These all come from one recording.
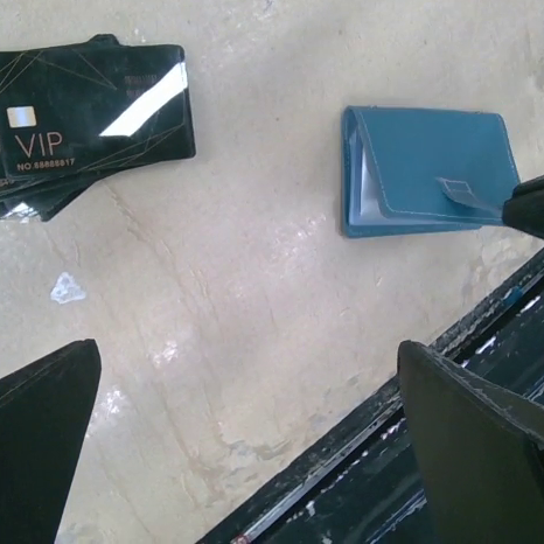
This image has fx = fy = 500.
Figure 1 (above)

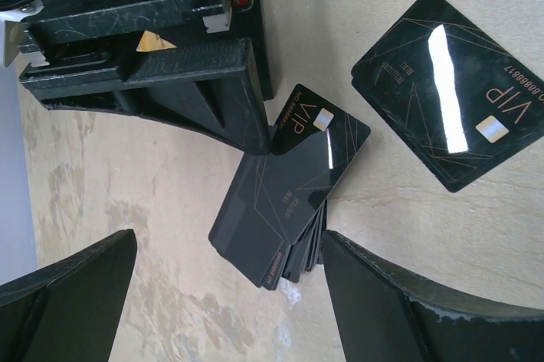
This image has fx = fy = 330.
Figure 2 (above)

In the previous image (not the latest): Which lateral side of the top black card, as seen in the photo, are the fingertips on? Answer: right
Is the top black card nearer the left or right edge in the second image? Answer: right
